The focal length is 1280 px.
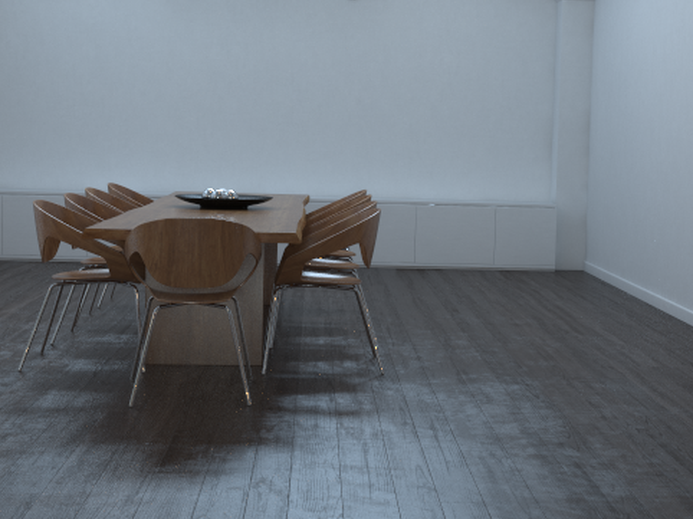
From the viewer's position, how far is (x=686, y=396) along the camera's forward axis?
609cm

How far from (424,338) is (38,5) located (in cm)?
604

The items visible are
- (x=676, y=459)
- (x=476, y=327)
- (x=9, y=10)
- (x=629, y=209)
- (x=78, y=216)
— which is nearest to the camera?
(x=676, y=459)

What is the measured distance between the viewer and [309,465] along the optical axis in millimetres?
4736

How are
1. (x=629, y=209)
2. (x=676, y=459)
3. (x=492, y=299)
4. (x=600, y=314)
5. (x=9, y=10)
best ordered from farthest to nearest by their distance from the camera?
(x=9, y=10), (x=629, y=209), (x=492, y=299), (x=600, y=314), (x=676, y=459)

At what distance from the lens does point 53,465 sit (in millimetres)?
4710

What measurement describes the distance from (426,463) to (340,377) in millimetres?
1708

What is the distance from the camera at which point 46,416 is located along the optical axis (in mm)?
5491

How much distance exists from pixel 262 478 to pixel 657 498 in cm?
138

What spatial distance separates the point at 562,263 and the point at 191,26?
412 centimetres

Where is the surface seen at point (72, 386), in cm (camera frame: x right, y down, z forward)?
(-127, 59, 613)

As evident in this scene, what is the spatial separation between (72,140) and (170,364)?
5.81 meters

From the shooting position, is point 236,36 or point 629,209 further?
point 236,36

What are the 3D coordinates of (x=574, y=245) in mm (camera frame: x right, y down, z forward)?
(2159, -134, 11954)

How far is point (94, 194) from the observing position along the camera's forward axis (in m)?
8.31

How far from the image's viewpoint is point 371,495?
171 inches

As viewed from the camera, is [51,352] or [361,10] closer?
[51,352]

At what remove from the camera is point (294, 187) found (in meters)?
12.1

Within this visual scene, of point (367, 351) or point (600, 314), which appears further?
point (600, 314)

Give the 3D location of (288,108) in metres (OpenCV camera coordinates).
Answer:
(-0.54, -1.42, 12.07)

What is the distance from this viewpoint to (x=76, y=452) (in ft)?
16.1

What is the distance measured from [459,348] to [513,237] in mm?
4552

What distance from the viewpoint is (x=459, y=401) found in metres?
5.89
